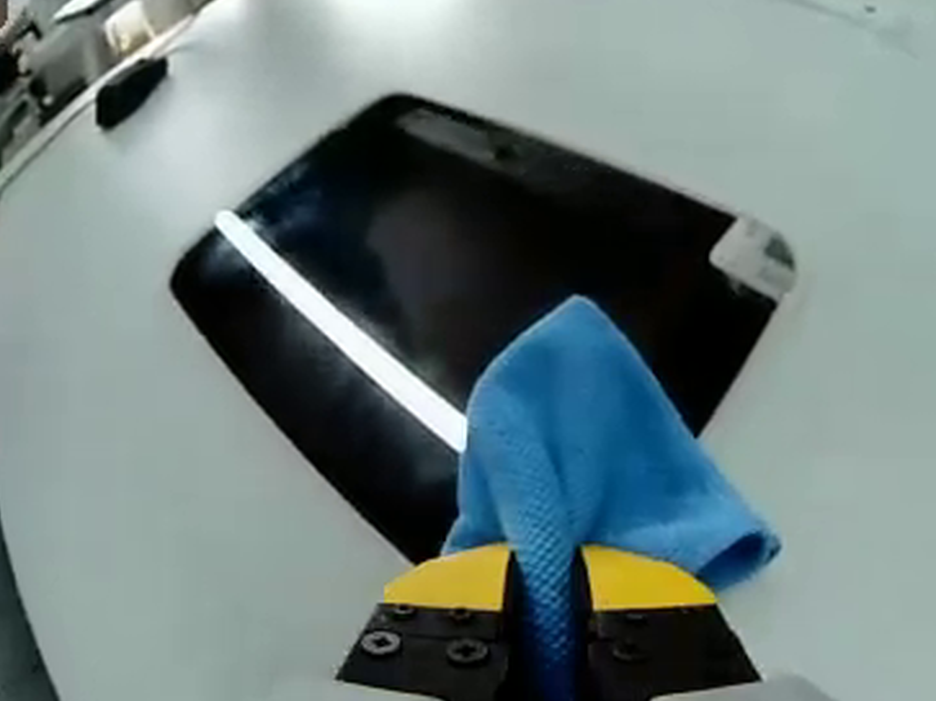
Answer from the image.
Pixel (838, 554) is 0 mm above the work surface.
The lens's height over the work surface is 145 mm.
